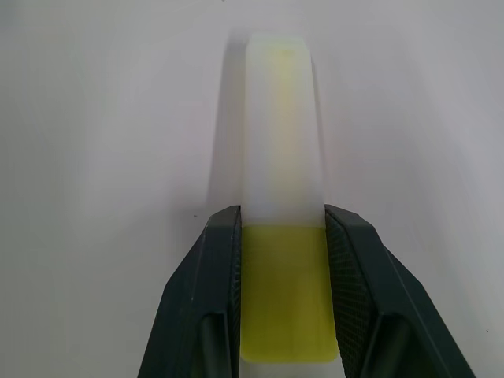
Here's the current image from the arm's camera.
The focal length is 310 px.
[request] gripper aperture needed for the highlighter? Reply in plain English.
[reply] The width of the highlighter is 0.9 inches.
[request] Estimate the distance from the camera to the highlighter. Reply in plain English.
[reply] The distance between the camera and the highlighter comes out to 3.8 inches.
